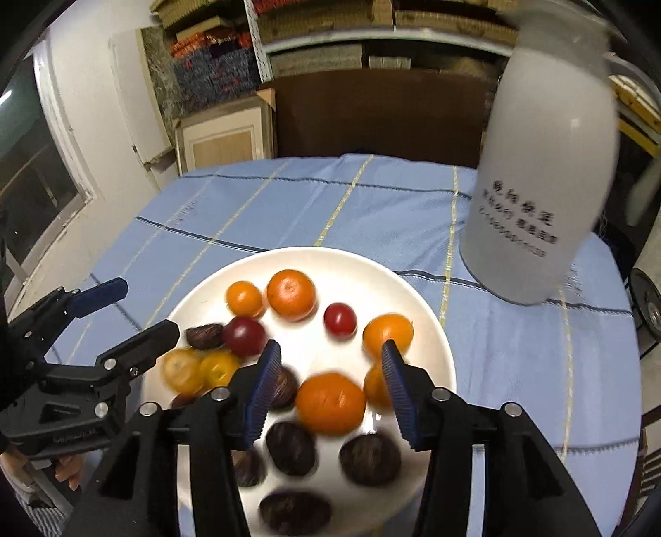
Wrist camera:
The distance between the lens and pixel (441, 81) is 62.1 cm.
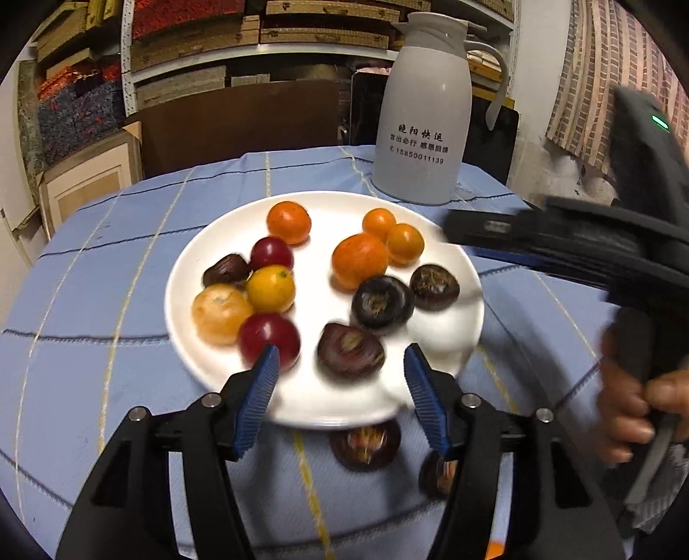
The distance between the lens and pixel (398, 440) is 13.0 cm.
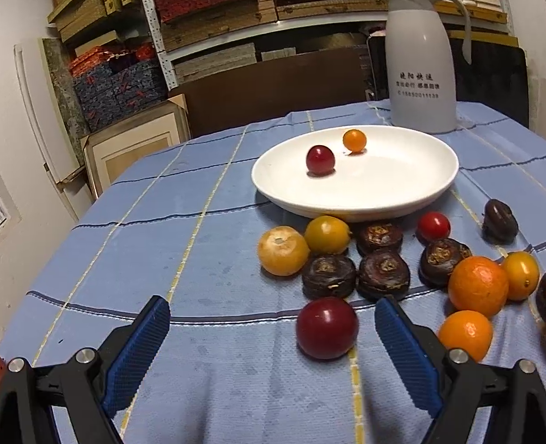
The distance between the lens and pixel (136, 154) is 120.8 cm.
